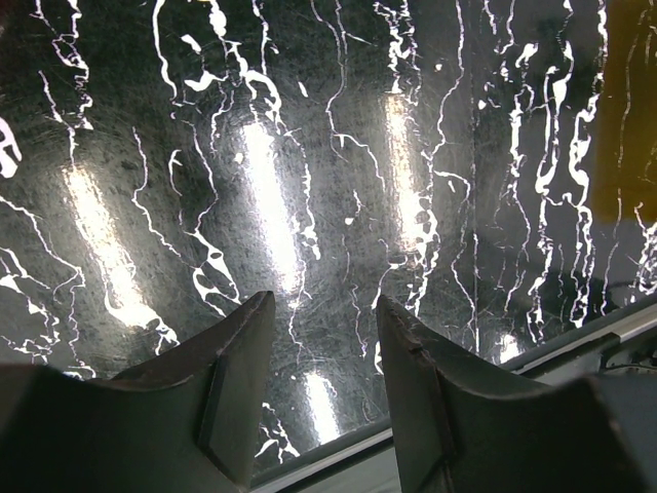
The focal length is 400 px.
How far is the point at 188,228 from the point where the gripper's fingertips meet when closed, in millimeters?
140

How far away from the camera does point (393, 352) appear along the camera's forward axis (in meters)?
0.115

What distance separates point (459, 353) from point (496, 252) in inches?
11.61

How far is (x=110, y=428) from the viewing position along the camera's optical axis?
47 mm

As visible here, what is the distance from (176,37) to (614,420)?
0.831 feet

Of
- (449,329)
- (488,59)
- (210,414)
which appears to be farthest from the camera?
(449,329)

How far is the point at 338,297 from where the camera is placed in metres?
0.311

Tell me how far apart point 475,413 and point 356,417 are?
33.3 centimetres

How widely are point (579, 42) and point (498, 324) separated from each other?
0.252 meters

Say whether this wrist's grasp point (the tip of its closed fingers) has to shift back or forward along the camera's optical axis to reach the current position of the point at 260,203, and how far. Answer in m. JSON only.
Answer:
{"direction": "forward", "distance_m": 0.117}

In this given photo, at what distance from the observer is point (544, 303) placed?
0.404 metres

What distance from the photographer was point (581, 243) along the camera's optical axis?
1.302 ft

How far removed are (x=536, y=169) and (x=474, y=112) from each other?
3.43 inches

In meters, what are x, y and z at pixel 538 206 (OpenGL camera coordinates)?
(0.188, 0.039, -0.359)

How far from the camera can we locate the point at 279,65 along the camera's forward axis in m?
0.243

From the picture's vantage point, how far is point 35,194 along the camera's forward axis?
0.715 ft

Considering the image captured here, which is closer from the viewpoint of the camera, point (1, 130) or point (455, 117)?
point (1, 130)

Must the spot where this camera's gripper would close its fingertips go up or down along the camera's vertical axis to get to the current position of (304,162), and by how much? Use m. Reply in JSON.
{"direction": "up", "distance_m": 0.078}

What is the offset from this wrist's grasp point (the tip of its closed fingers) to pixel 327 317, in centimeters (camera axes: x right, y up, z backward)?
(0.0, -3.3, -16.4)

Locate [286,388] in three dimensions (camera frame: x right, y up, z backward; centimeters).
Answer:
(-3.5, -11.1, -32.0)

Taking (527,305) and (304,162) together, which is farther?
(527,305)

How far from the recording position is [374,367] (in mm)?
347

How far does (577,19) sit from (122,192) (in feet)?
1.177

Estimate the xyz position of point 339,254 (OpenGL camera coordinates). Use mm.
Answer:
(7, -3, -299)

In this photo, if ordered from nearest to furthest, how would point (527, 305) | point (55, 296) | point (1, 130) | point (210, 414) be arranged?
1. point (210, 414)
2. point (1, 130)
3. point (55, 296)
4. point (527, 305)

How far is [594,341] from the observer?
1.507ft

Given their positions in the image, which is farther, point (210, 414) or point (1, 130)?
point (1, 130)
